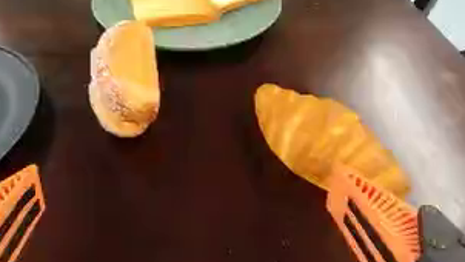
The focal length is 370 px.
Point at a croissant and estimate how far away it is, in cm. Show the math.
Position in the image: (313, 133)
Edges: (255, 102), (409, 190)
Size in the image = √((409 - 255)² + (190 - 102)²) = 177 px
Physical size ≈ 13.5 cm
Distance = focal length · physical size / size in the image = 370 · 13.5 / 177 = 28.2 cm
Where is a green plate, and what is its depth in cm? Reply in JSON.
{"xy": [248, 22], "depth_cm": 46.4}
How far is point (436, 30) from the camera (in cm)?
46.5
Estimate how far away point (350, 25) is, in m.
0.479
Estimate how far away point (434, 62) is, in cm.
41.7
